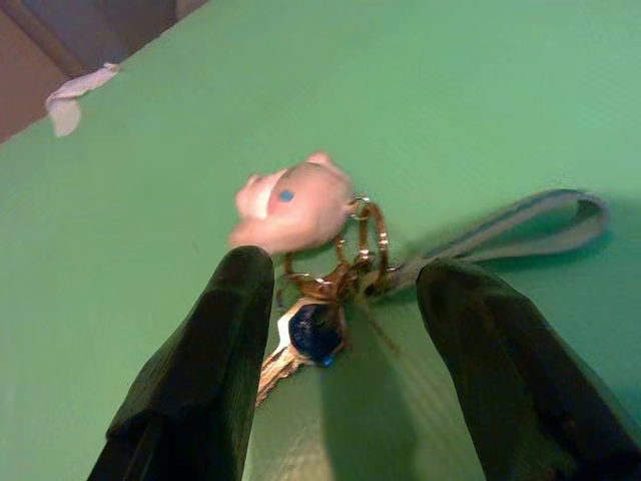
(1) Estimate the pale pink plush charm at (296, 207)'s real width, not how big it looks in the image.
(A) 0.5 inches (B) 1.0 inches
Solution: B
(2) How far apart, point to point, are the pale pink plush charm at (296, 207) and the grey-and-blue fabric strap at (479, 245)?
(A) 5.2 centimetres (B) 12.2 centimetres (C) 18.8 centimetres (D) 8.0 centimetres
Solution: A
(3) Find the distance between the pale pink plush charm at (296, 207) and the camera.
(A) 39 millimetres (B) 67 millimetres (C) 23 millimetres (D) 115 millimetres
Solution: D
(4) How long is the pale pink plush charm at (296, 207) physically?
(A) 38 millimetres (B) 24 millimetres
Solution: A
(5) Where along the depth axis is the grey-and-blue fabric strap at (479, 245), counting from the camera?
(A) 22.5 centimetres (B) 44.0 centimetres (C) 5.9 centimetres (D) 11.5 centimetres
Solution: D
